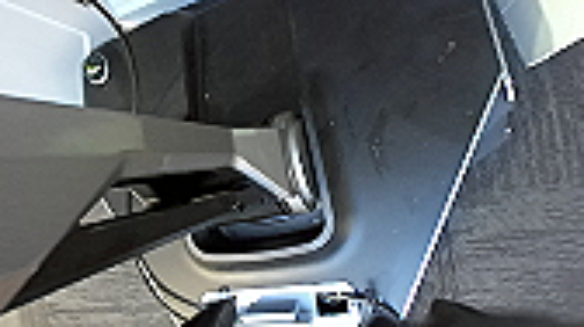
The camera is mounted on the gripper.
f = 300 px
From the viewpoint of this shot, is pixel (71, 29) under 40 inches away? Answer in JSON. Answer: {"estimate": true}
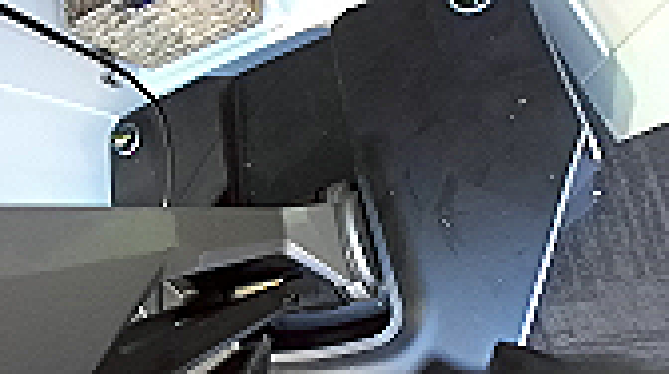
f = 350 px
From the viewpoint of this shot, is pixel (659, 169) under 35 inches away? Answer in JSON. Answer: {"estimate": true}
